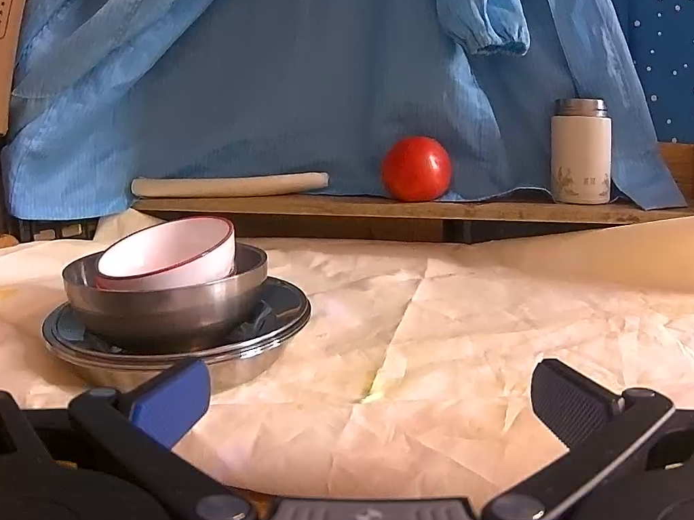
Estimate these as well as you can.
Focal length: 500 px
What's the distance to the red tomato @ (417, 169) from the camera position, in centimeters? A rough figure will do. It's roughly 50 cm from the lens.
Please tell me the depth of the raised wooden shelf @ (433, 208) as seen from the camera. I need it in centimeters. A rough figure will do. I'd say 49 cm.
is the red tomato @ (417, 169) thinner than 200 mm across yes
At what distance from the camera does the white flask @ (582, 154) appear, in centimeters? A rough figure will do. About 48 cm.
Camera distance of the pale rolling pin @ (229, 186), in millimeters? 558 mm or so.
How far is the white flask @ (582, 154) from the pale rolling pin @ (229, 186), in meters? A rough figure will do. Looks like 0.39 m.
